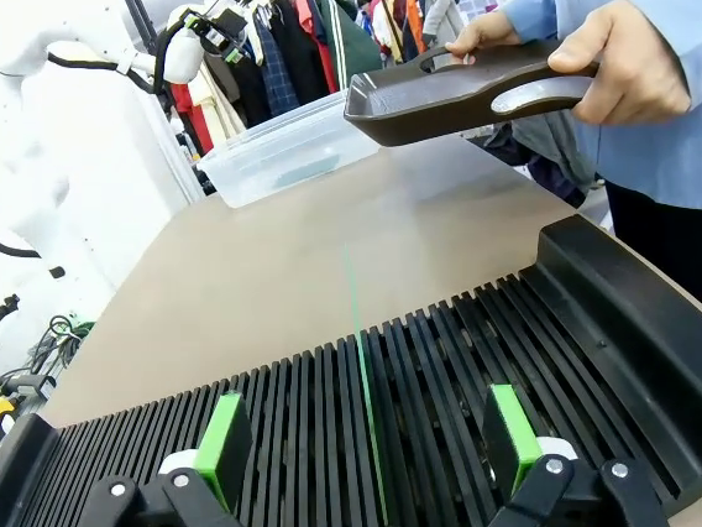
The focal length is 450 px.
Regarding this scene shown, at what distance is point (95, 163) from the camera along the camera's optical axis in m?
1.739

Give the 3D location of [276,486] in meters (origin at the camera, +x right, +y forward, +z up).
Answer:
(-0.037, 0.198, -0.109)

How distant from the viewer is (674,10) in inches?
8.08

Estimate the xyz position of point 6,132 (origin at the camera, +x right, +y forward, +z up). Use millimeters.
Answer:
(-707, 696, 271)

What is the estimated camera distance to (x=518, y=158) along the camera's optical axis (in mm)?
1947

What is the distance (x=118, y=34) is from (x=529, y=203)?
866mm

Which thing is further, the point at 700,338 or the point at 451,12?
the point at 451,12

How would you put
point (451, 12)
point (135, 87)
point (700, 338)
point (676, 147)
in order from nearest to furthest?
point (700, 338) < point (676, 147) < point (135, 87) < point (451, 12)

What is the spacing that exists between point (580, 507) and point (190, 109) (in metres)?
2.127

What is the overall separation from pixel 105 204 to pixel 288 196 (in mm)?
1503

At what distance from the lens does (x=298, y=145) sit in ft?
2.304

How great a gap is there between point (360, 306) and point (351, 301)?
0.049 ft

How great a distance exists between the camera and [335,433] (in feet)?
0.713

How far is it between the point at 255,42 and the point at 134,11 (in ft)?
2.494

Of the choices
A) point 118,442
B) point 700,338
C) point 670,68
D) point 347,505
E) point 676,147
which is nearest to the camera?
point 700,338

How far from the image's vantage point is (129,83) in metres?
1.797

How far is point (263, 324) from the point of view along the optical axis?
38.6 centimetres

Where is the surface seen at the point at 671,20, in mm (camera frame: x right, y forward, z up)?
(209, 207, 161)

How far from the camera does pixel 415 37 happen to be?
301.3cm

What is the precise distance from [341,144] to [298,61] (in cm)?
122.8

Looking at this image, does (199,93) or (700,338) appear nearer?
(700,338)

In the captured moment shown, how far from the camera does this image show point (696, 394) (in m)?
0.126

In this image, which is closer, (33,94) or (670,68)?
(670,68)
